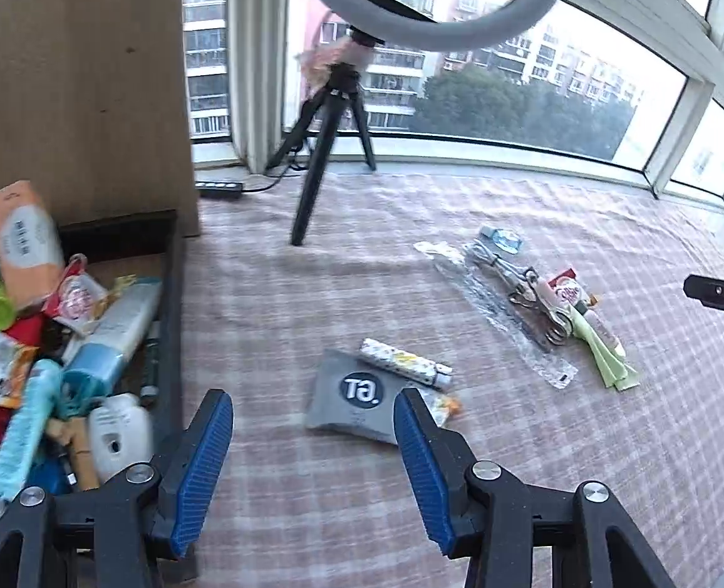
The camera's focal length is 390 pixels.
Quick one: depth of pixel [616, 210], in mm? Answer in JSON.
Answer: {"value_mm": 602}
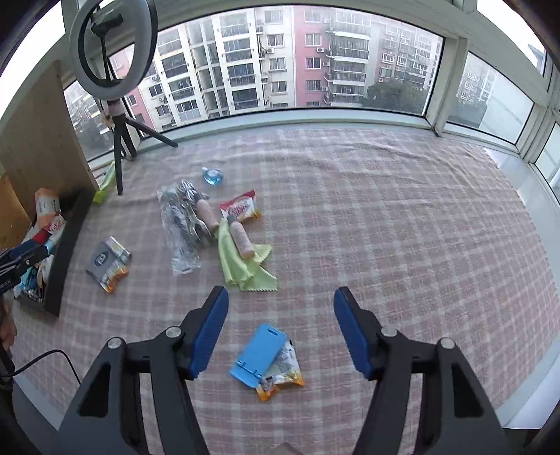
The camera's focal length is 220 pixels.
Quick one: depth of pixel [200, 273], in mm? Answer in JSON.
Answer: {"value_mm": 287}
